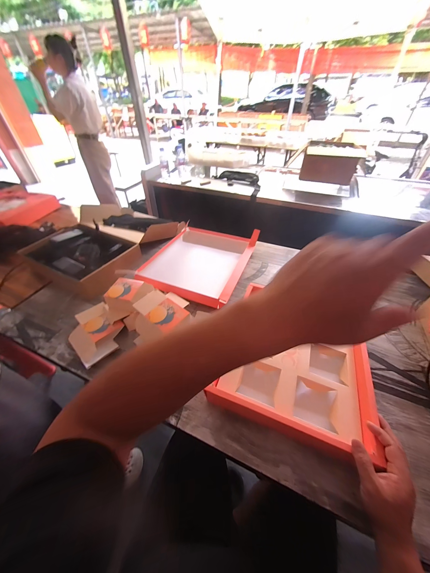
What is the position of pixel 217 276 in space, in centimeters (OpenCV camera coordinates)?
(1.1, -4.1, 79.2)

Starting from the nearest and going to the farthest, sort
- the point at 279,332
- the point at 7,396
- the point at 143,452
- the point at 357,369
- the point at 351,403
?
1. the point at 279,332
2. the point at 7,396
3. the point at 351,403
4. the point at 357,369
5. the point at 143,452

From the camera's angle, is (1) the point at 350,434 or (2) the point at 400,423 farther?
(2) the point at 400,423

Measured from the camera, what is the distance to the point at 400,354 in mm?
549

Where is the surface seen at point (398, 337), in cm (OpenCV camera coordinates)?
(52.5, 14.5, 58.5)

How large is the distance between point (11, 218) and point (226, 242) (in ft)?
3.50

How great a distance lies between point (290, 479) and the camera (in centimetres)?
36.9

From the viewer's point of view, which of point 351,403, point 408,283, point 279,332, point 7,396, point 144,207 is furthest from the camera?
point 144,207

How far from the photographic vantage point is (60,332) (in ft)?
1.98

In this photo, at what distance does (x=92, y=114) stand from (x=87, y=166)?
40.9cm

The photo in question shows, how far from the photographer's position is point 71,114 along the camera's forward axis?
1.64 metres

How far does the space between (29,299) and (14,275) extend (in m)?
0.20

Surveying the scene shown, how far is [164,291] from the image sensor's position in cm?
67.7

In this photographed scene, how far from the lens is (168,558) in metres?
0.51

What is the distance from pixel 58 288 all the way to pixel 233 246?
702 mm

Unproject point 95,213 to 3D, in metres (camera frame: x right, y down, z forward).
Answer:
(-0.550, -0.335, 0.944)

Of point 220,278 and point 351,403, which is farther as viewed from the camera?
point 220,278

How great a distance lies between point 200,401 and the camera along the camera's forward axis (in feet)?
1.52

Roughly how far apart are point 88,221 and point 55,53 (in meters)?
1.66

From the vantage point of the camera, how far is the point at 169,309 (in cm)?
55.5

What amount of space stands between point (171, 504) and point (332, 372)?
57.2 centimetres

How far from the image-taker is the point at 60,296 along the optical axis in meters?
0.69
